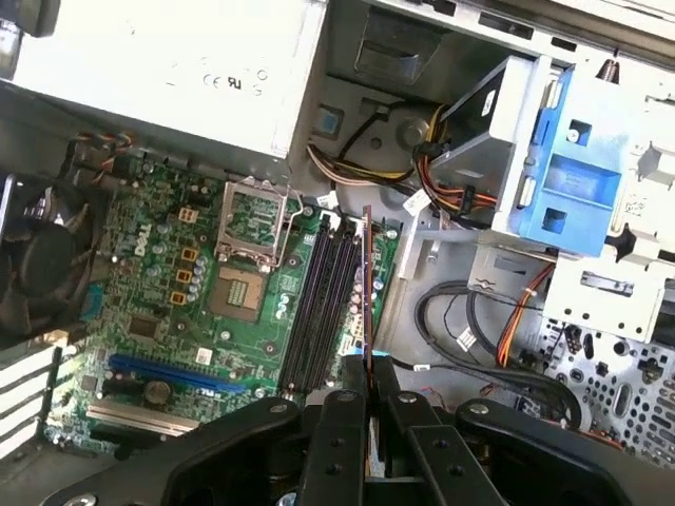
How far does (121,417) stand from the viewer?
1.087ft

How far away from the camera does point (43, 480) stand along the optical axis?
304 mm

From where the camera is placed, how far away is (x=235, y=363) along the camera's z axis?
1.141 feet

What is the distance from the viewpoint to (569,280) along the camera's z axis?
20.9 centimetres

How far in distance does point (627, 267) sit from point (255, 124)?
0.200 meters

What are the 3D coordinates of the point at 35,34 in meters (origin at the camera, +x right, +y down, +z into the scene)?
(-0.137, -0.101, 0.186)

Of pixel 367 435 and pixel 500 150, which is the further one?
pixel 500 150

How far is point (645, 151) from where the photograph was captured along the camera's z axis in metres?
0.209

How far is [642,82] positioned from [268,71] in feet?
0.594

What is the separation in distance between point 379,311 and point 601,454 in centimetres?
27.1

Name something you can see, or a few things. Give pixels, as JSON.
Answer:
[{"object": "ram", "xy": [366, 278]}]

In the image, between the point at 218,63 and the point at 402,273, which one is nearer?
the point at 218,63

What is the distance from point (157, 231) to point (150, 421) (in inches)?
6.01

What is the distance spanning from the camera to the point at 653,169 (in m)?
0.205

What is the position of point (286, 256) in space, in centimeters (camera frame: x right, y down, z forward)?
(-4.3, -0.1, 34.4)

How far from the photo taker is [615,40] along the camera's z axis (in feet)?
0.636

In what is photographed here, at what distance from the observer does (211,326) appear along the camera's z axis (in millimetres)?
344

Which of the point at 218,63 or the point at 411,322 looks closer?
the point at 218,63
